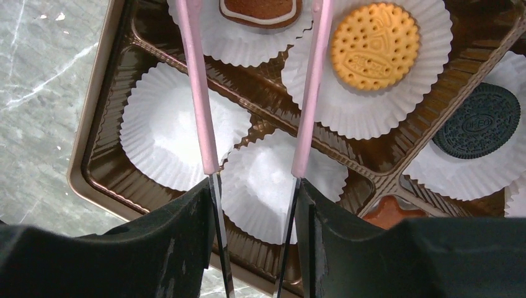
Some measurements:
So in this frame, is the black round cookie @ [479, 128] off to the left or the right of the gripper?
[a] left [b] right
b
Which way, left or right, should the black round cookie @ [479, 128] be dragged across the image to reach the dotted orange round?
[a] left [b] right
a
To end up at the black round cookie @ [479, 128], should the brown cookie @ [262, 13] be nudged left or right?
[a] left [b] right
b
Which way does the black round cookie @ [479, 128] have to go in the picture to reach the brown cookie @ [262, 13]? Up or down?
[a] down [b] up
b
To drag the dotted orange round across to the black round cookie @ [479, 128], does it go up or down in the image?
[a] up [b] down
b
